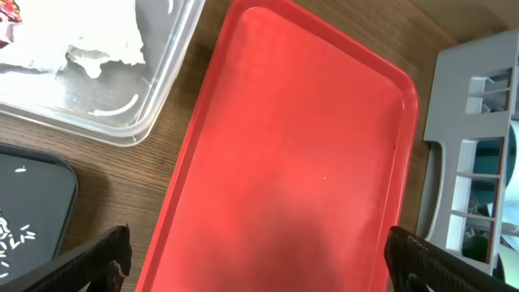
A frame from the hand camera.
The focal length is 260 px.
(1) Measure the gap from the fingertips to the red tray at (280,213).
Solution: 208 mm
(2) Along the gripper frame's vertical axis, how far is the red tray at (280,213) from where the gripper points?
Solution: down by 127 mm
